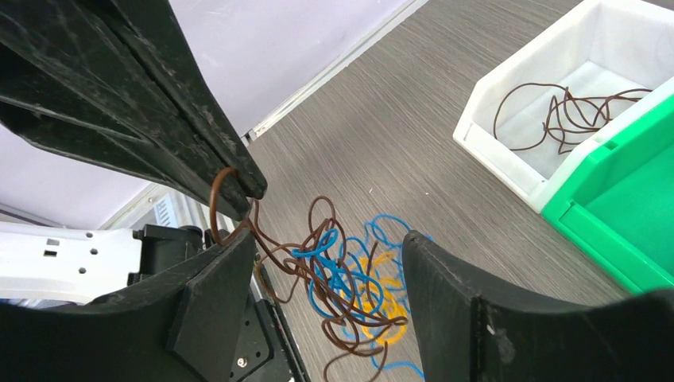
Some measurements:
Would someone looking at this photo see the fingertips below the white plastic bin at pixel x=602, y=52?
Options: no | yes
yes
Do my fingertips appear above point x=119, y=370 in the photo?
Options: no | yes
yes
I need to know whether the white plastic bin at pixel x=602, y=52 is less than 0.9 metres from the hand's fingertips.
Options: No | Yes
Yes
